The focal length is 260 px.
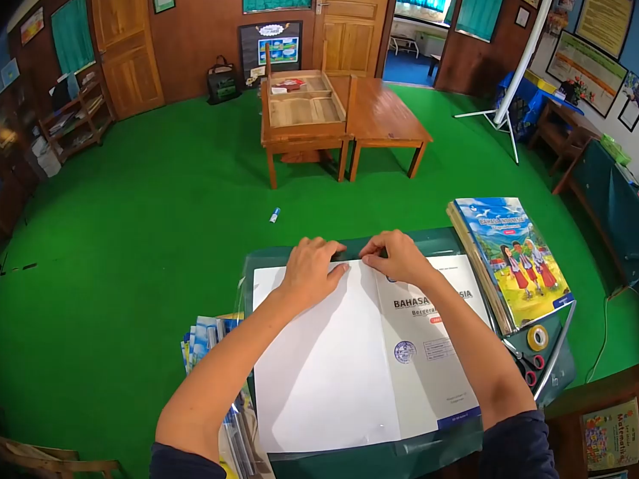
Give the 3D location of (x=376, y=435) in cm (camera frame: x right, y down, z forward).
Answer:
(7.2, 27.0, 28.3)

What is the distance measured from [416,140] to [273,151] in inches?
31.83

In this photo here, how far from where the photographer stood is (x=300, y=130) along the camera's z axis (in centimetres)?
124.1

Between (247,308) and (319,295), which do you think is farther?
(247,308)

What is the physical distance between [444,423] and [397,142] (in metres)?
1.34

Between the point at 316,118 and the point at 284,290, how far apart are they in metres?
1.28

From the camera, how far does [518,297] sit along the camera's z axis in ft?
1.19

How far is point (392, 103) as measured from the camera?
1.59 metres

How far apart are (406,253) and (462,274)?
6.09 inches

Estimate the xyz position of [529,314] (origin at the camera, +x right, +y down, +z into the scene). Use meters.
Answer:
(0.369, 0.133, 0.342)

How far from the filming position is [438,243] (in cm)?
47.6

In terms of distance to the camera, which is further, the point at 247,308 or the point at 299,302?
the point at 247,308

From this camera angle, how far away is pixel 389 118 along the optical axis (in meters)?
1.48

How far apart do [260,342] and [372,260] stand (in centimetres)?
21.6

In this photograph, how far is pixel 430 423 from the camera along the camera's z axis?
28.2cm

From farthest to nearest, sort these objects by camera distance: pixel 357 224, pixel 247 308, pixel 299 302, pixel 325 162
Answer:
pixel 325 162 > pixel 357 224 > pixel 247 308 > pixel 299 302

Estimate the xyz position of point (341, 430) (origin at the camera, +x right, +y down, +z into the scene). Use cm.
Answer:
(2.4, 26.0, 28.9)

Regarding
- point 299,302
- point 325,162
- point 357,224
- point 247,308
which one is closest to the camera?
point 299,302

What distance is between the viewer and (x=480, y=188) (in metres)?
1.60

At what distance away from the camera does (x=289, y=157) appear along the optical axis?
157.4 cm

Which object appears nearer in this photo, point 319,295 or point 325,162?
point 319,295

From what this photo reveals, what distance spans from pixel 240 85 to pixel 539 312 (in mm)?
2874

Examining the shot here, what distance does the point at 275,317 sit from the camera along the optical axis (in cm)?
31.2
